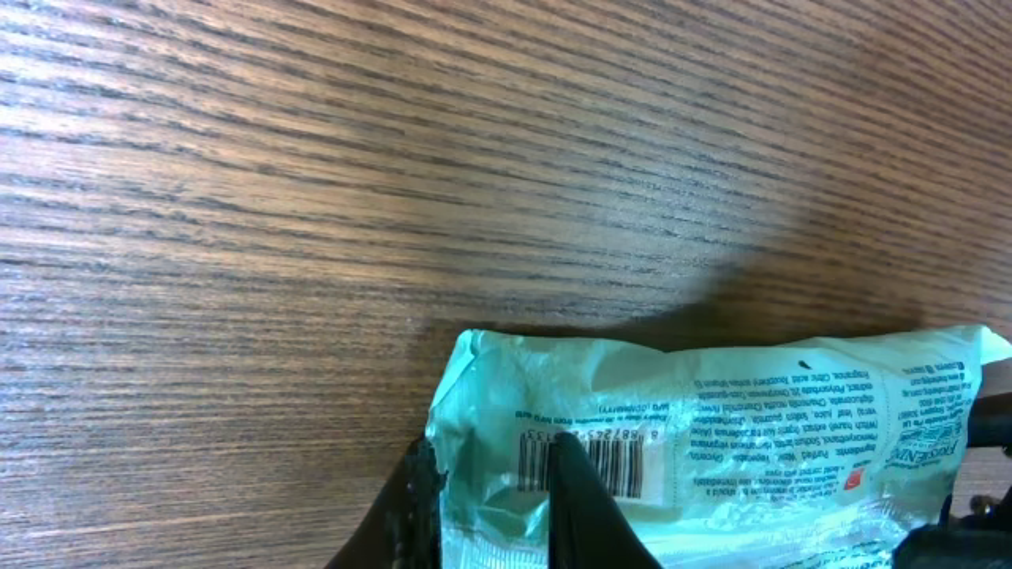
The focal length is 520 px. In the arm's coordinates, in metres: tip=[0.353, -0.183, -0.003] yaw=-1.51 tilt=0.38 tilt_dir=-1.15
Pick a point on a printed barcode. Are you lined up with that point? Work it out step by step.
Printed barcode: pixel (625, 463)
Going straight down, the gripper lands at: (503, 466)
Offset right in the image ≈ 0.022 m
Offset up in the image ≈ -0.001 m
Image right, in the arm's axes = (cos(yaw), sin(yaw)) = (cos(-1.51), sin(-1.51)) = (0.061, -0.998)
Image up, in the arm's axes = (-sin(yaw), cos(yaw)) = (0.998, 0.061)
Move = offset right * image right + offset up * image up = 0.022 * (0.061, -0.998) + (-0.001) * (0.998, 0.061) = (0.000, -0.022) m
Goal = tip + move = (0.353, -0.183) + (0.000, -0.022) = (0.353, -0.205) m
Length of the move = sqrt(0.000^2 + (-0.022)^2) = 0.022 m
Lined up (within 0.02 m)? 0.022 >= 0.02, so no
